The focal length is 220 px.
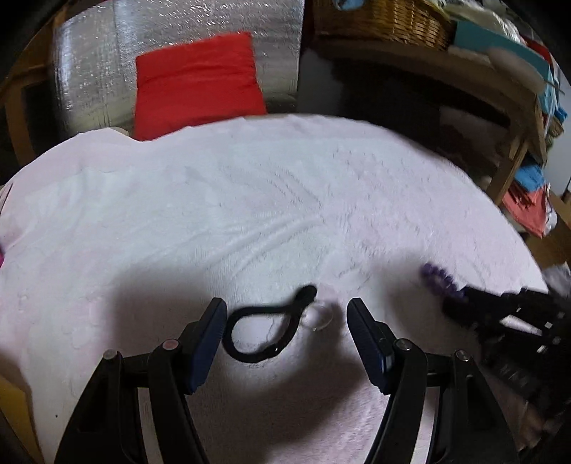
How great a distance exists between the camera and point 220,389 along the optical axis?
105 millimetres

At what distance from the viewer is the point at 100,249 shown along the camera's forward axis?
0.551ft

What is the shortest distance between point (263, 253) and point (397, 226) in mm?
140

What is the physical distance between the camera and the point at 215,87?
1.624 feet

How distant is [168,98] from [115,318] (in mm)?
617

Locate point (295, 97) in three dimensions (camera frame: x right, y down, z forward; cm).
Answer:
(4.1, -62.0, 77.0)

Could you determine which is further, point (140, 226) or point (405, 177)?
point (405, 177)

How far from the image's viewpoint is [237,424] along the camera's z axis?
0.09 meters

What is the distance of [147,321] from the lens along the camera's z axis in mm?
127

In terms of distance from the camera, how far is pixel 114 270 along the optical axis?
0.15 meters

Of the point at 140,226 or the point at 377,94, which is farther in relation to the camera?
the point at 377,94

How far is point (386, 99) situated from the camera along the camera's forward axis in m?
0.68

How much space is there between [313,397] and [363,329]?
57 mm

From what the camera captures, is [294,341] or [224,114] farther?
[224,114]

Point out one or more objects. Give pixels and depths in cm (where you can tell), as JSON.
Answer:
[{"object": "red cushion", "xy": [196, 82], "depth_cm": 47.4}, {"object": "small clear ring", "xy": [318, 318]}]

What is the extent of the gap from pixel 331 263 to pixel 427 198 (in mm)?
197

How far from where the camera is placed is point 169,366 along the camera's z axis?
6.0cm

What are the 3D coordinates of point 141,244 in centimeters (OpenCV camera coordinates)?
(-13.4, -0.1, 17.4)
